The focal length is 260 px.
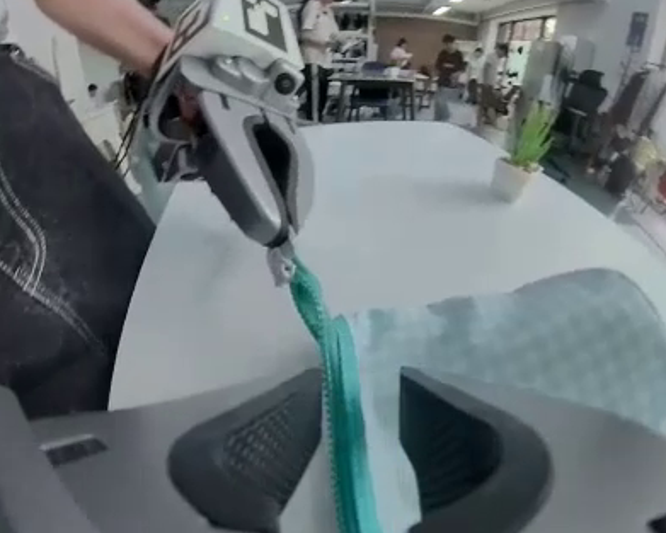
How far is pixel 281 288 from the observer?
0.201 meters

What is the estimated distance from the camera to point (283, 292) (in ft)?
0.651

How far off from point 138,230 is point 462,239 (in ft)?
1.119

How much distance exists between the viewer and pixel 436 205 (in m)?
0.280

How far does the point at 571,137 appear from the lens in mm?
1616

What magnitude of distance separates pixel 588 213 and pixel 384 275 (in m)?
0.340

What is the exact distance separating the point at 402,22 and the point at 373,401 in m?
5.976

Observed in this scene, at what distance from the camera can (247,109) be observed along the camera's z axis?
0.156m

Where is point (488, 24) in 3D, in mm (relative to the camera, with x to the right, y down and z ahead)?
(2903, -4634, 3135)

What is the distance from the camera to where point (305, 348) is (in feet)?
0.538

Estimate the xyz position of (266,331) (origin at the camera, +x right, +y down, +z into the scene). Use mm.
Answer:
(-46, 45, 174)

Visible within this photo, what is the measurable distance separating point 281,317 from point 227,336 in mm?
40

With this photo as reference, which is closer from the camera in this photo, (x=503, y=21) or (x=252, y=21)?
(x=252, y=21)

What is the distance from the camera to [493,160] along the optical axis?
1.242 feet

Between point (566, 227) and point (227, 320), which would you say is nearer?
point (227, 320)

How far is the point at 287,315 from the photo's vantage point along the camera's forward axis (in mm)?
183

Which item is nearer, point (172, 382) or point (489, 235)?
point (172, 382)
